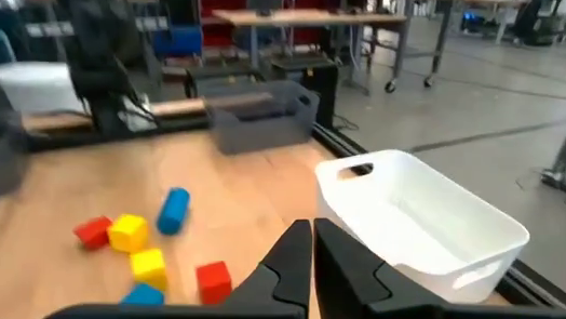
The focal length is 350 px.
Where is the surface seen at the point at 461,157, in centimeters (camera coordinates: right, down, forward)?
(129.7, -1.3, 256.6)

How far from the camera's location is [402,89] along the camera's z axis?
13.018 ft

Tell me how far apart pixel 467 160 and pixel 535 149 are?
25.16 inches

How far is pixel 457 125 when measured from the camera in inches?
119.95

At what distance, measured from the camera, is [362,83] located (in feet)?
13.495

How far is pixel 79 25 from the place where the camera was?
0.421m

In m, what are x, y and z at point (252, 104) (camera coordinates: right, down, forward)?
(-0.066, -0.115, 0.742)

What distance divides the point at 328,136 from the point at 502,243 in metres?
0.366

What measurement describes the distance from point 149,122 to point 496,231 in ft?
1.961

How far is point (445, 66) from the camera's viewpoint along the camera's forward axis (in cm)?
487.6

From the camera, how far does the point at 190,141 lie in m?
0.663

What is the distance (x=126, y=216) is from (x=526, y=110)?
3.993 meters

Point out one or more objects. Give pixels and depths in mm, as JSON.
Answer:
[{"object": "white bin", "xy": [419, 224], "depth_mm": 447}]

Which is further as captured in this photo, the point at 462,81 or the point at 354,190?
the point at 462,81

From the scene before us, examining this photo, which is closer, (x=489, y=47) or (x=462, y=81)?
(x=462, y=81)

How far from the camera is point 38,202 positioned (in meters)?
0.472

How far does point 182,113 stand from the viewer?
28.97 inches

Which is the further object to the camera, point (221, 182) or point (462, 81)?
point (462, 81)
